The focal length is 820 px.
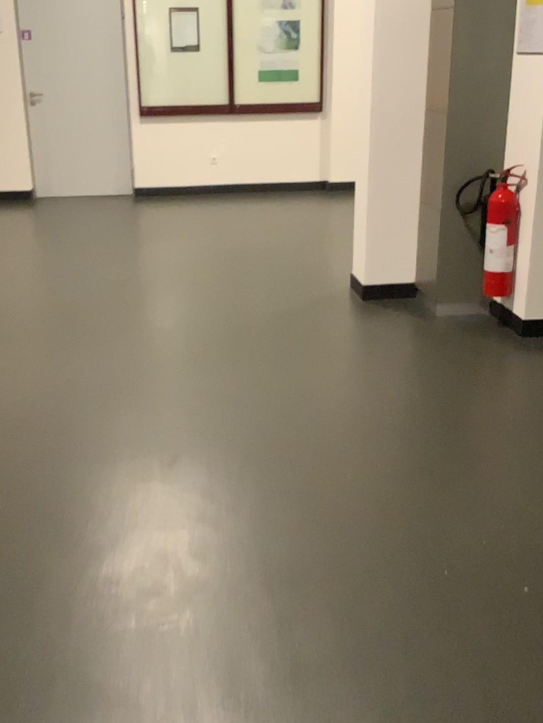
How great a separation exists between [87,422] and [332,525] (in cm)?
118

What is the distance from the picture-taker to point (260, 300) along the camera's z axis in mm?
4753

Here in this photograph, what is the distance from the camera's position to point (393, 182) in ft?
14.8

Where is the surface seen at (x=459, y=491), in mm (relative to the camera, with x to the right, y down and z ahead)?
(625, 433, 2798)

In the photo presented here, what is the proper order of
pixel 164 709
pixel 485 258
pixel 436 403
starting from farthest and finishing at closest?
pixel 485 258 → pixel 436 403 → pixel 164 709

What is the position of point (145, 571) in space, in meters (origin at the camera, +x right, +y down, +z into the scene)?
(-0.36, 0.60, 2.39)

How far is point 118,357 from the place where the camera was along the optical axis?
12.9 feet

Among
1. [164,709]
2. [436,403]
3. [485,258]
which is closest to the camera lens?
[164,709]

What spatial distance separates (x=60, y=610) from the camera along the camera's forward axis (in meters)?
2.22

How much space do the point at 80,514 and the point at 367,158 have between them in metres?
2.74

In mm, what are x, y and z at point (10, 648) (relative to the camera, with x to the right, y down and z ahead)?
(-652, 717, 2082)

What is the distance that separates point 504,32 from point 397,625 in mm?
3027

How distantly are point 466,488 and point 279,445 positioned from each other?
0.70m

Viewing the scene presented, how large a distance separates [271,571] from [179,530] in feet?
1.18

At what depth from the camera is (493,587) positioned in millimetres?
2323

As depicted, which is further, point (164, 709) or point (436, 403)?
point (436, 403)

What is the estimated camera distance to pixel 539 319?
414 centimetres

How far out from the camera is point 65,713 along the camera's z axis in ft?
6.22

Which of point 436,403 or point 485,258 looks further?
point 485,258

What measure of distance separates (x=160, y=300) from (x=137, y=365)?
0.98 metres

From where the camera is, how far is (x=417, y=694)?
196 centimetres

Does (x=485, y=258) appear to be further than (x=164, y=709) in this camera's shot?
Yes

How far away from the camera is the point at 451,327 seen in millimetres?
4318
